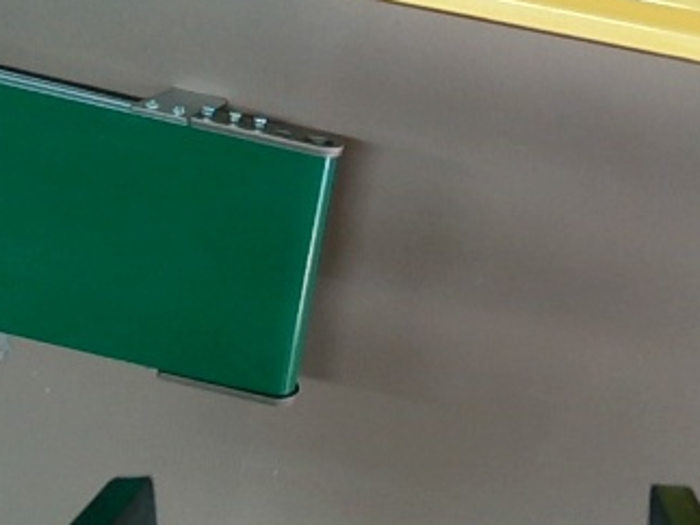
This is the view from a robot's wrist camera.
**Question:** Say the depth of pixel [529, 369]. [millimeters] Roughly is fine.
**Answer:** 552

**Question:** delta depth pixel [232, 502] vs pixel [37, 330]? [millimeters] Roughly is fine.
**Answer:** 109

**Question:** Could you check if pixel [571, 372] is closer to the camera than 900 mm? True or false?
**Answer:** True

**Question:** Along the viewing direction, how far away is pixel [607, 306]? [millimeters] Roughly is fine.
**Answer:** 526

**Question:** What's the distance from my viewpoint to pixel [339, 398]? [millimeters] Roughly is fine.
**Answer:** 586

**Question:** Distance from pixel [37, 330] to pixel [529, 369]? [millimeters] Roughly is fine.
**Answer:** 303

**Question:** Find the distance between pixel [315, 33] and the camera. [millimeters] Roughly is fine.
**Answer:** 501

